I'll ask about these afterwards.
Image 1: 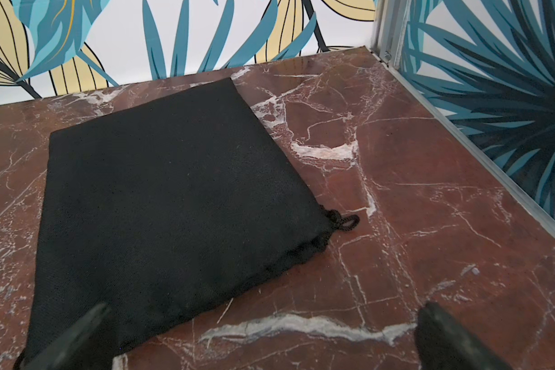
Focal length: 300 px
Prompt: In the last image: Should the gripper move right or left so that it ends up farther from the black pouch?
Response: right

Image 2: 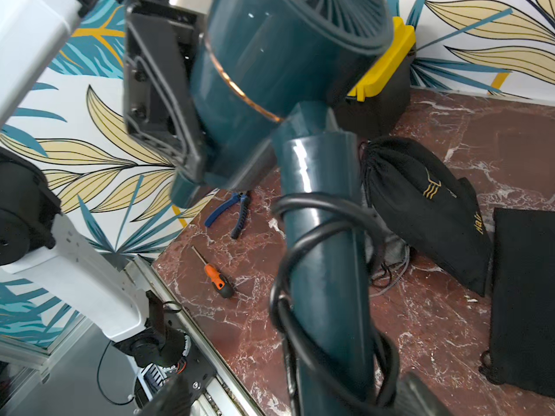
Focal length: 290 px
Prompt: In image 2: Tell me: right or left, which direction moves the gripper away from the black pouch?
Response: left

